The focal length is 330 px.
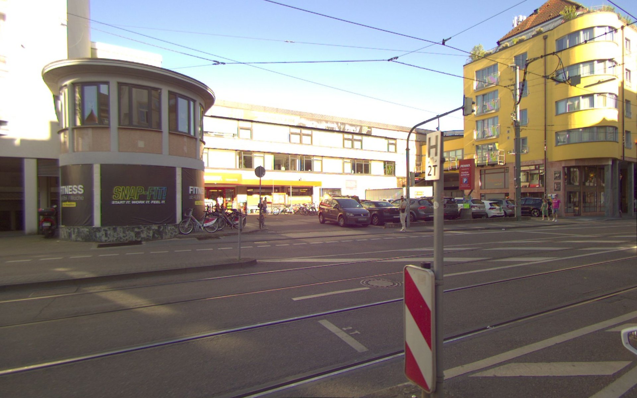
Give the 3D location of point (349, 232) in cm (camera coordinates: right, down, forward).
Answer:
(132, 136, 1512)

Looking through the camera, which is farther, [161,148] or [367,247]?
[161,148]

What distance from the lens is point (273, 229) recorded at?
1562 cm

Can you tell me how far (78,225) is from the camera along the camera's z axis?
41.2 ft

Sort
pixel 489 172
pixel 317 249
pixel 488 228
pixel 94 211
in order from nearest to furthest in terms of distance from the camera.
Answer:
pixel 317 249
pixel 94 211
pixel 488 228
pixel 489 172

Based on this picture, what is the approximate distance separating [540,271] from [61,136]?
16669 millimetres

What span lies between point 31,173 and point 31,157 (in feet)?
2.43

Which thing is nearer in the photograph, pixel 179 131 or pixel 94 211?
pixel 94 211

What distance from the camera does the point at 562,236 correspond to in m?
12.8

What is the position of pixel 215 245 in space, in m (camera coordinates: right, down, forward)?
(-3.49, 1.42, 10.81)

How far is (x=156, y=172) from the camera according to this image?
1341cm

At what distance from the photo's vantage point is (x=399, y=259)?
8252 mm

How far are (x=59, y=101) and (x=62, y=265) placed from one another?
9747 millimetres

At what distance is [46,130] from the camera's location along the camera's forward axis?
15325 mm

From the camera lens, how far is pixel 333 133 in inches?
1547

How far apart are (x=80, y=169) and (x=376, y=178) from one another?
33.9m

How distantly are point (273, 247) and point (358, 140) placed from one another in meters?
32.5

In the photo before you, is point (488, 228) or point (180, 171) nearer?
point (180, 171)

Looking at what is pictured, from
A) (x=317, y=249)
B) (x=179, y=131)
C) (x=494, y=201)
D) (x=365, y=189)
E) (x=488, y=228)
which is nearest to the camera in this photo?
(x=317, y=249)

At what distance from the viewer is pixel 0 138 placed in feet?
47.6

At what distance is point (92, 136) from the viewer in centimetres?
1260

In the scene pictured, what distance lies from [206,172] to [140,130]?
1643cm

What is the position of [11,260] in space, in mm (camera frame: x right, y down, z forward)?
(-7865, 1436, 8306)
